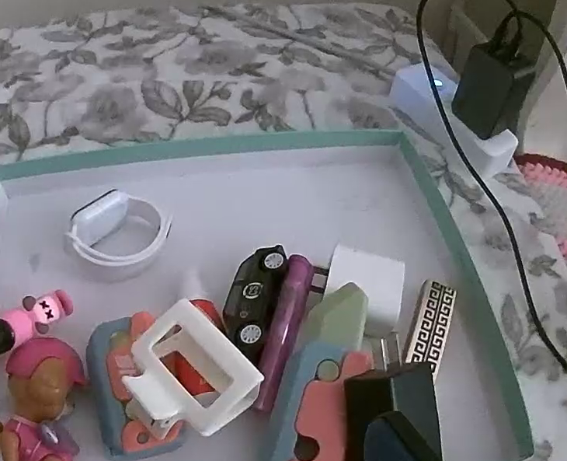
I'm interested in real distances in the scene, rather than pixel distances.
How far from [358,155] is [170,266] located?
0.520 ft

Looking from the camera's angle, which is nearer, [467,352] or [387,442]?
[387,442]

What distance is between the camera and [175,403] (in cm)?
18.0

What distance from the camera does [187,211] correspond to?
303 millimetres

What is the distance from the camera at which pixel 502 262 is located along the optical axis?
12.28 inches

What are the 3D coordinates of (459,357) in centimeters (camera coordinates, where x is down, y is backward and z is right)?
(7.0, -26.0, 10.6)

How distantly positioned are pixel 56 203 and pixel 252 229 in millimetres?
134

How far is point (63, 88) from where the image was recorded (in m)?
0.39

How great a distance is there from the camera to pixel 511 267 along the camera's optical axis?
0.31m

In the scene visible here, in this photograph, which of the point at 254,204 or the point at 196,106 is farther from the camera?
the point at 196,106

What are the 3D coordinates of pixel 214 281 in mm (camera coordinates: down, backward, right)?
(29, -273, -39)

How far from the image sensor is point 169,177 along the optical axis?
1.049 ft

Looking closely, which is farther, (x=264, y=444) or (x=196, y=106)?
(x=196, y=106)

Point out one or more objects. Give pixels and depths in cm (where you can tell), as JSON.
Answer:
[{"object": "white power strip", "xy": [426, 91]}, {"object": "black toy car", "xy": [255, 301], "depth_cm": 23.2}, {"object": "cable", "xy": [510, 216]}, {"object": "black-and-gold Greek-key strip", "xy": [433, 328], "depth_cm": 25.3}, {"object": "purple bar", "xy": [282, 336], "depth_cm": 22.4}, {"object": "small white module", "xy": [117, 231], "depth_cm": 28.7}]

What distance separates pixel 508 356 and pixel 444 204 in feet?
0.34

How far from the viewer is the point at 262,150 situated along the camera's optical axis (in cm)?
32.5

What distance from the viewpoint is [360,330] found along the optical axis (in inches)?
8.95

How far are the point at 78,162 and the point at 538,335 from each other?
0.33 metres
